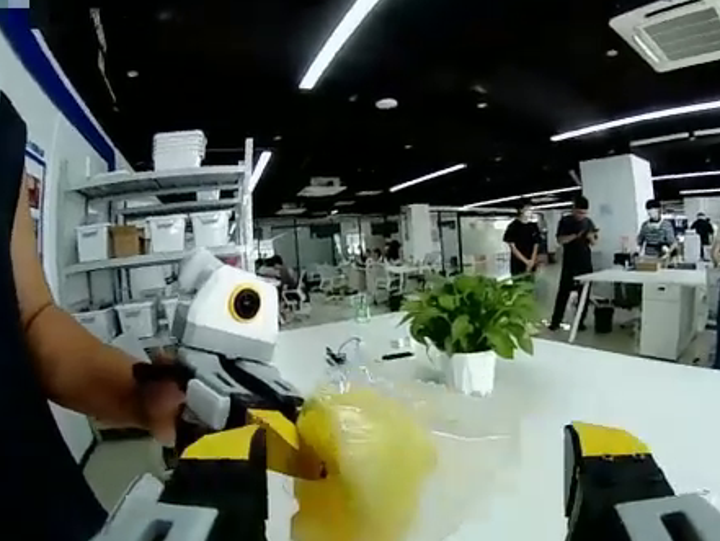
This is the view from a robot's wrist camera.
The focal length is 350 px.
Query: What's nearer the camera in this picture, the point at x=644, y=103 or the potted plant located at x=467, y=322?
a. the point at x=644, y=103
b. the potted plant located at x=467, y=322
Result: b
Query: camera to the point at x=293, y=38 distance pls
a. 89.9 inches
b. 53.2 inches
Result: a
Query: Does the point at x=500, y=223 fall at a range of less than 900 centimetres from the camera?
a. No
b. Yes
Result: b
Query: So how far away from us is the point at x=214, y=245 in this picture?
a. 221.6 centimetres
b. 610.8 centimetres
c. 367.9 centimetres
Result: a
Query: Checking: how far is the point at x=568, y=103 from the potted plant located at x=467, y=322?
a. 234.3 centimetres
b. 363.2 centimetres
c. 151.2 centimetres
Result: b
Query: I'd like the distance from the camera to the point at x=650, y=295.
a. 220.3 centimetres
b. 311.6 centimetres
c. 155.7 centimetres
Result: a
